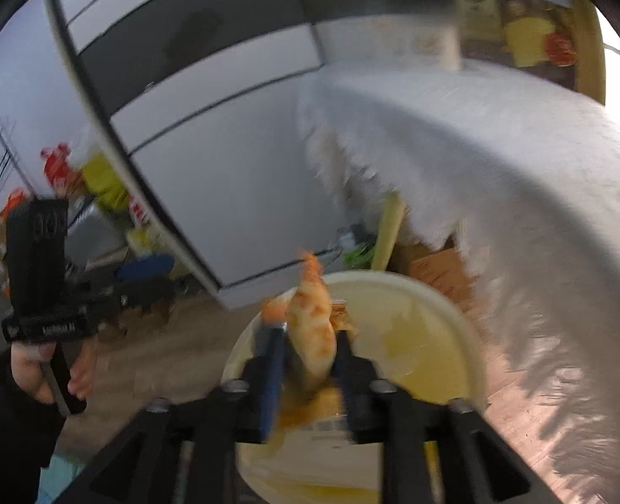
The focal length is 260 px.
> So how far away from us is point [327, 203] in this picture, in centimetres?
79 cm.
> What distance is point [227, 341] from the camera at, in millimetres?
It's about 928 mm away.
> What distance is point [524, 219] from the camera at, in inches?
Close to 4 in.
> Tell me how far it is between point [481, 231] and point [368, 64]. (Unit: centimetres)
Just about 43 cm.
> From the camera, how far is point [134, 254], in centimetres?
It's roughly 101 cm from the lens.
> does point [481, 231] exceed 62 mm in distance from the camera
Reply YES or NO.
YES
